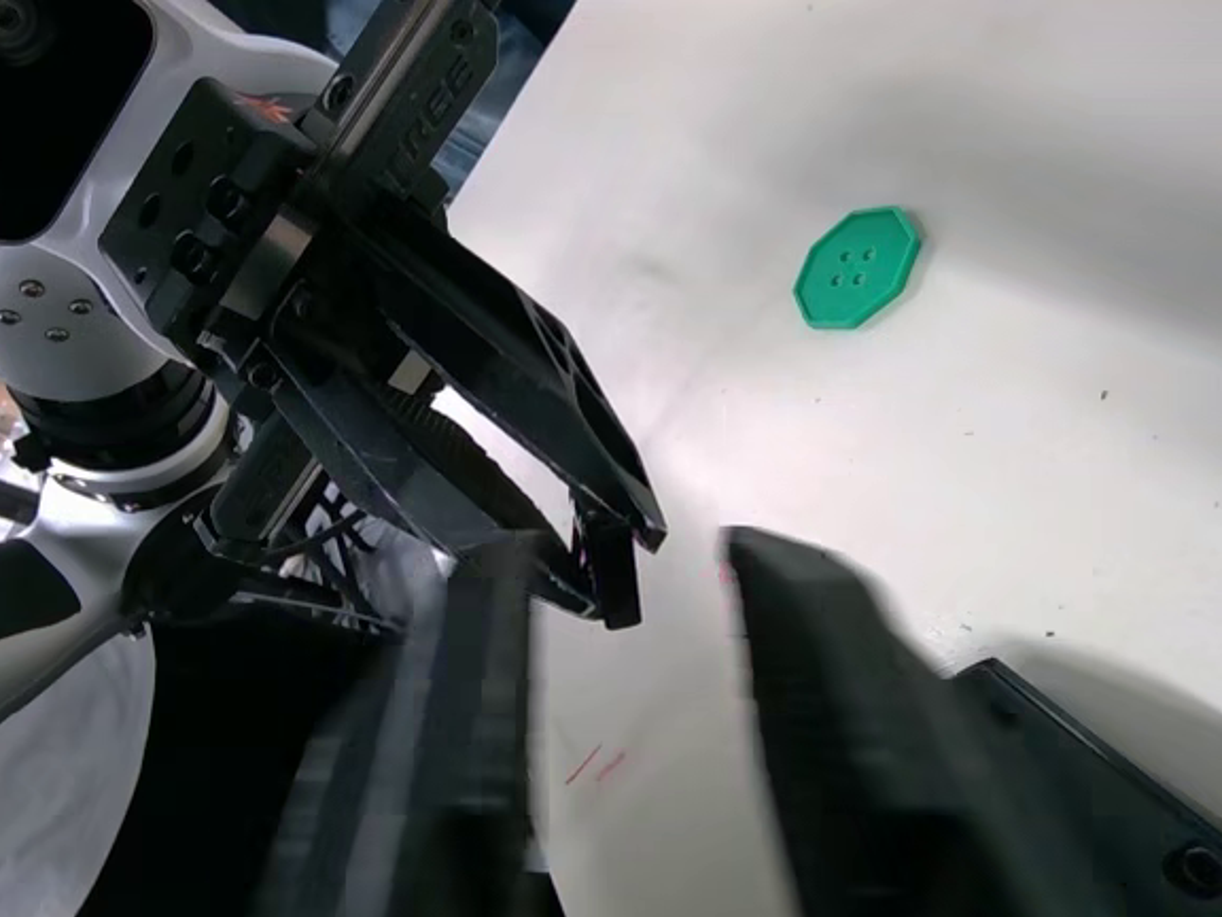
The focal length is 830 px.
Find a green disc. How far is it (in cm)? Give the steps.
Position in the image: (858, 266)
Edge pixels: (803, 309), (912, 225)
Span in the image = sqrt((912 - 803)^2 + (309 - 225)^2) = 138 px
Real span: about 4.4 cm
Distance = focal length * real span / span in the image = 830 * 4.4 / 138 = 26.5 cm
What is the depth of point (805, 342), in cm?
29.2
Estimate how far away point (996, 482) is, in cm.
21.9
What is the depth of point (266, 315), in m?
0.13
